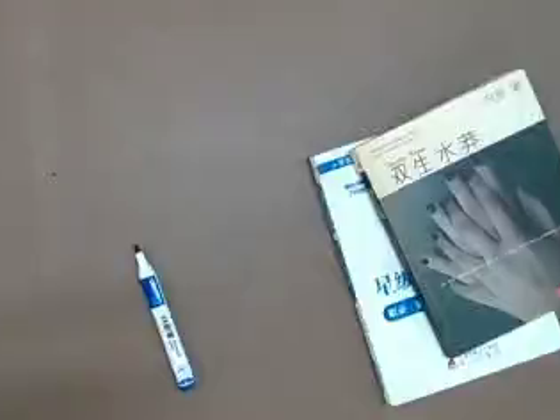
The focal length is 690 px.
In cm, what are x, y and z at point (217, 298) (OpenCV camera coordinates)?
(-5.7, 8.0, 62.2)

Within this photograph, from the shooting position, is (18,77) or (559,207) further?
(559,207)

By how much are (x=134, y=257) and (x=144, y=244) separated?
0.015 meters

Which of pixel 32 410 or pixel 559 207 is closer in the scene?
pixel 32 410

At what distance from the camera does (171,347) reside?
60.4 cm

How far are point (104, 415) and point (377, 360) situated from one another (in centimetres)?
25.3

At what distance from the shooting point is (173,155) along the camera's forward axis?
616 mm

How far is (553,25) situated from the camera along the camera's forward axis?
682 millimetres

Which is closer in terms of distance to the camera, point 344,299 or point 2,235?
point 2,235

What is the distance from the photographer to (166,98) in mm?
615

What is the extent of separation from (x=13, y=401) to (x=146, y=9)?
37.3 cm

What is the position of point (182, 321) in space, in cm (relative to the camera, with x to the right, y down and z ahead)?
(-8.9, 10.1, 61.6)

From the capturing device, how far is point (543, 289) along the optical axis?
65.5cm

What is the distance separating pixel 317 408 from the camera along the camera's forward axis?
638 mm

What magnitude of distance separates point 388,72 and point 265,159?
0.452 ft

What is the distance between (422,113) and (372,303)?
180mm

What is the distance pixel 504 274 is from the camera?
64.8cm

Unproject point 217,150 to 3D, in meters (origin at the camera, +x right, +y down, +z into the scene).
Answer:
(-0.057, -0.053, 0.623)

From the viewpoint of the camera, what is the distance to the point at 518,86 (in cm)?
64.1

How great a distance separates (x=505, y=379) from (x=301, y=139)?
292 mm

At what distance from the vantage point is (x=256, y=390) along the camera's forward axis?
2.059 feet
